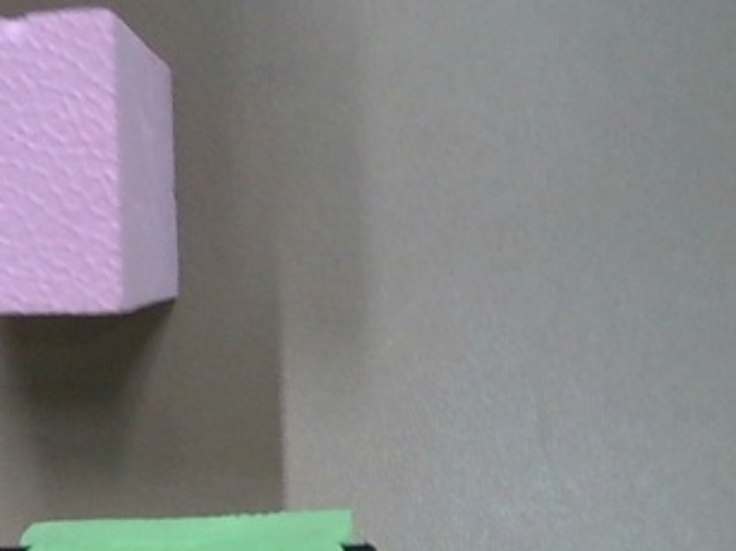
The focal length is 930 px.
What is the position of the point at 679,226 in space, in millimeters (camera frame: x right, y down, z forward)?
(77, -13, 244)

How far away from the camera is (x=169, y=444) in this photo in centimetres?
23.9

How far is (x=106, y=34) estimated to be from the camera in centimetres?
17.4

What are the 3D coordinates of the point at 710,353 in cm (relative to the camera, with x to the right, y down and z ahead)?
(8.5, 1.9, 24.5)

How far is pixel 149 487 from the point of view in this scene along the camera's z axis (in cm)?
23.9

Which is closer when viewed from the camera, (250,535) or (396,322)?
(250,535)

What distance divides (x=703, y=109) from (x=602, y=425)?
0.08 meters

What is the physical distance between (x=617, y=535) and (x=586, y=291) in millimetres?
62

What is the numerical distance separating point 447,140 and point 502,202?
2.1 centimetres

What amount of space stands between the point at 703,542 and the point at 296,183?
0.14 metres

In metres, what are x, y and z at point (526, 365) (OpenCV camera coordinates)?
(0.039, 0.023, 0.243)

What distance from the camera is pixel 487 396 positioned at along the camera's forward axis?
0.24 metres

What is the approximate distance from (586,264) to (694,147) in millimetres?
40

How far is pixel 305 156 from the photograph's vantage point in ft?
0.79

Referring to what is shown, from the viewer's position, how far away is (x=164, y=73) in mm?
225

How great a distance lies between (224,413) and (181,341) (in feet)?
0.07

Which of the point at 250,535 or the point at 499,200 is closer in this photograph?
the point at 250,535

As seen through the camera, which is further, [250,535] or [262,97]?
[262,97]

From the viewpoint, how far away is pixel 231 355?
0.24 metres

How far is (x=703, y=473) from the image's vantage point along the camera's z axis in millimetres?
246

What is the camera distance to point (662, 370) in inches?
9.64
